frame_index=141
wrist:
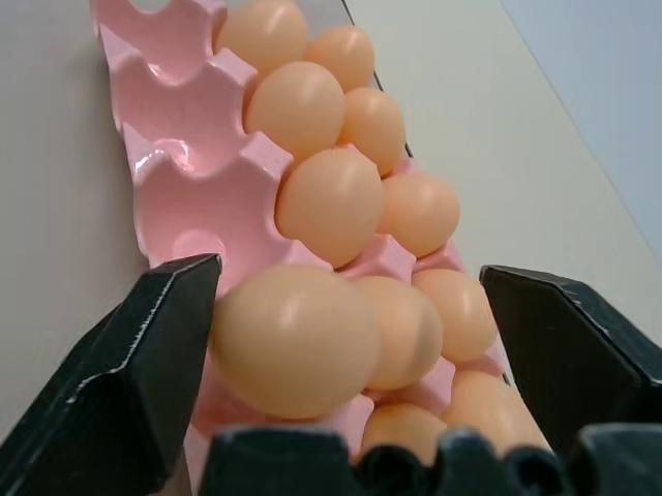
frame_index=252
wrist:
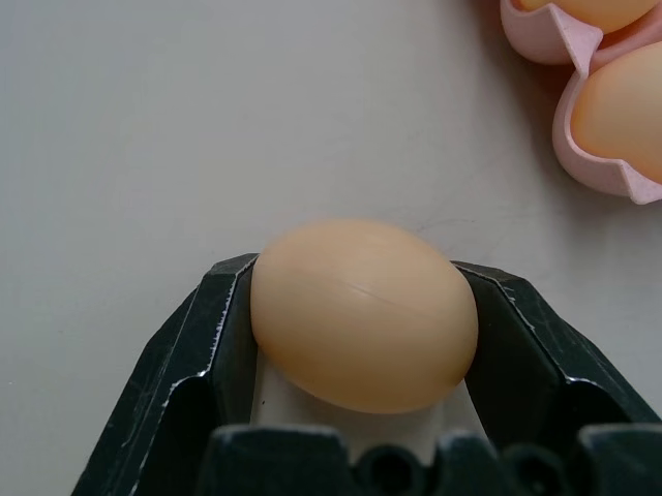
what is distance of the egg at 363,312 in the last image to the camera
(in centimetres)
Depth: 7.1 cm.

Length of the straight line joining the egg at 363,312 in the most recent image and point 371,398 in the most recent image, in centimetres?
My estimate is 1.7 cm.

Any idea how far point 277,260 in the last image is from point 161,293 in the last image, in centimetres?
I get 3.9 cm.

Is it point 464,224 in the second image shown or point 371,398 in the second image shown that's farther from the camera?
Point 464,224 in the second image shown sits farther back.

